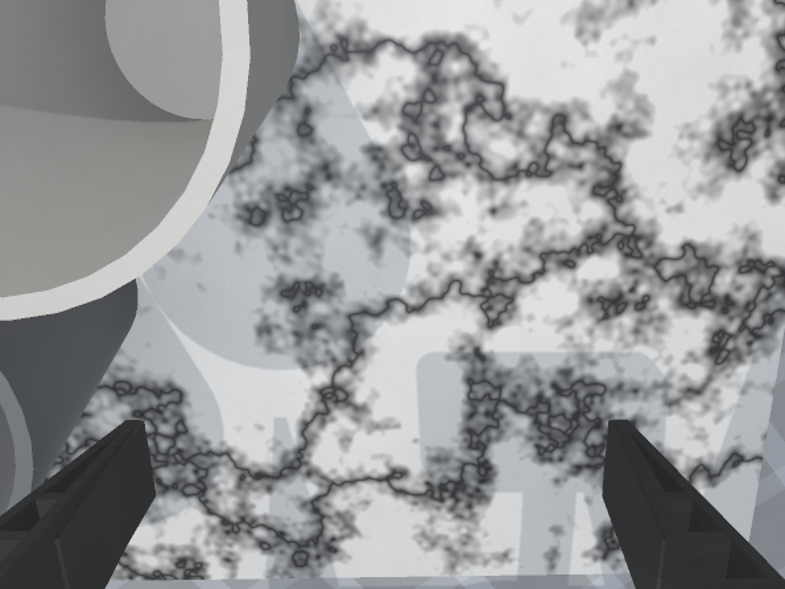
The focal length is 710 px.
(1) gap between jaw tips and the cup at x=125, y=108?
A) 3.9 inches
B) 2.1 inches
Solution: A) 3.9 inches
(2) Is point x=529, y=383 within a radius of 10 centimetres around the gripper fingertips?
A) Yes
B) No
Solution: A) Yes
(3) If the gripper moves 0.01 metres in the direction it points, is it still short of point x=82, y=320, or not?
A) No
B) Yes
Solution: B) Yes
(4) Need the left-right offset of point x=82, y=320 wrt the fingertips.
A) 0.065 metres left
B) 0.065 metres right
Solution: A) 0.065 metres left
